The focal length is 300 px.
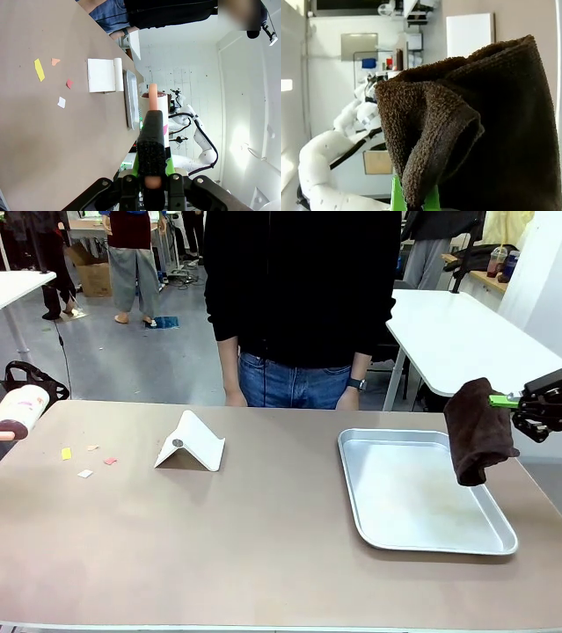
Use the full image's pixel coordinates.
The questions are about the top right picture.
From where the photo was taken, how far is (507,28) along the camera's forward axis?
59.2 cm

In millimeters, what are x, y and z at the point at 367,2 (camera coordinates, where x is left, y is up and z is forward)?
(1029, 2002, 5627)

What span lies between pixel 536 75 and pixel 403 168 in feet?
0.230

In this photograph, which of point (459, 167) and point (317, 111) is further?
point (317, 111)

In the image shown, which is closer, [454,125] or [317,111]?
[454,125]

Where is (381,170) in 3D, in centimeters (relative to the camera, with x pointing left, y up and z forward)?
(44.3, -73.1, 337.3)

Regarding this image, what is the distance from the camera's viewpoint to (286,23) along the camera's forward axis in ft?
15.172

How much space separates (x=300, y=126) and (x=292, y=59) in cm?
125.4

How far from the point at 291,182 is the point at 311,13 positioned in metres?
3.201

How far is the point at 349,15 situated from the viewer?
560.8 centimetres

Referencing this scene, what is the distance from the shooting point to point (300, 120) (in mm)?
5338

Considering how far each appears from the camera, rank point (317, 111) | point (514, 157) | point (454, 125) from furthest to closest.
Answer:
1. point (317, 111)
2. point (514, 157)
3. point (454, 125)

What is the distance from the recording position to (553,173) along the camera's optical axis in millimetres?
135

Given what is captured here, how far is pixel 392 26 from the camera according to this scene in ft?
18.813

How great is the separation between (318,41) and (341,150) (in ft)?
16.472

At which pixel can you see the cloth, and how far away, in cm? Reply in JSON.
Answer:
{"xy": [497, 130], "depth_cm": 13.0}

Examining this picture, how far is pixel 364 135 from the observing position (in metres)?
1.169

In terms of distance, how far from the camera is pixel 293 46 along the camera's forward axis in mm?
5111
